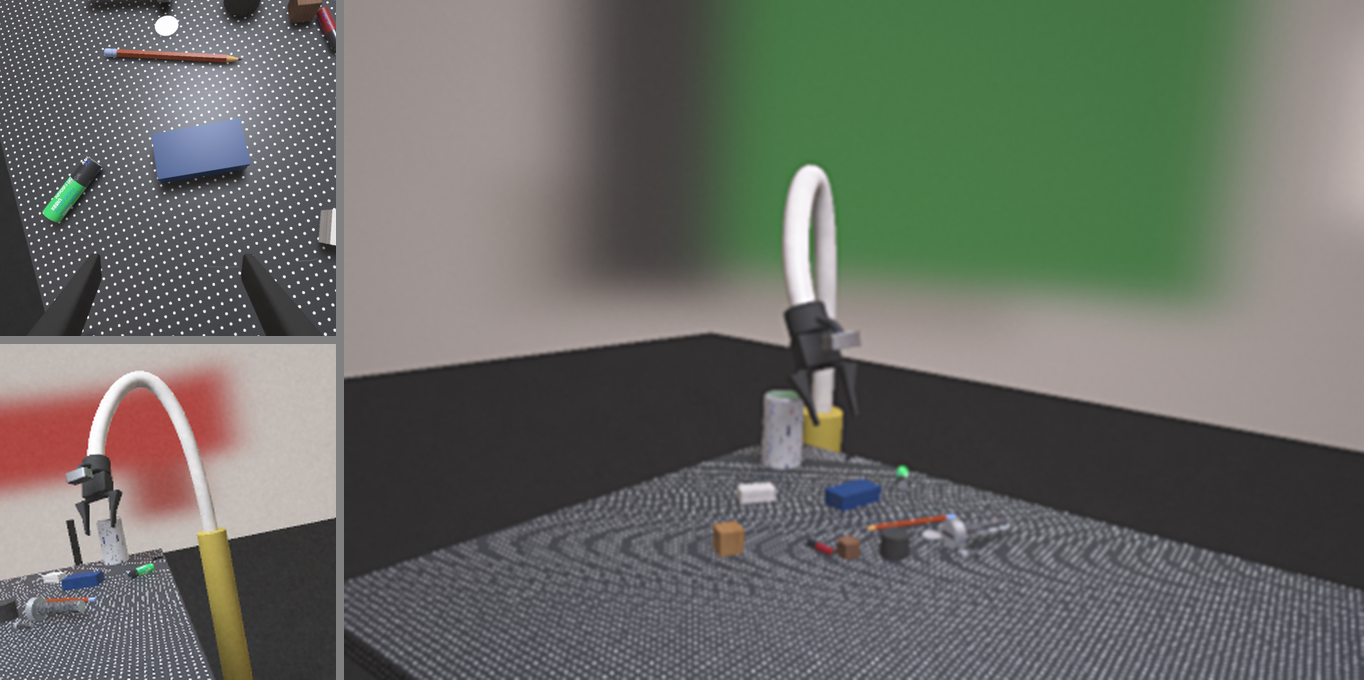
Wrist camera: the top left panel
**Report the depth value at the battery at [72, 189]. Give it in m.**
0.215 meters.

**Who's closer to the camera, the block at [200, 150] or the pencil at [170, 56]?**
The block.

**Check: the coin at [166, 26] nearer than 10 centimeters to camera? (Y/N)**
N.

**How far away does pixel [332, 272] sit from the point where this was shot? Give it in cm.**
19.3 centimeters.

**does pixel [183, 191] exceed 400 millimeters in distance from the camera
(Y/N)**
N.

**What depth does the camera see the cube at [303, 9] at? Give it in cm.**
22.9 centimeters.

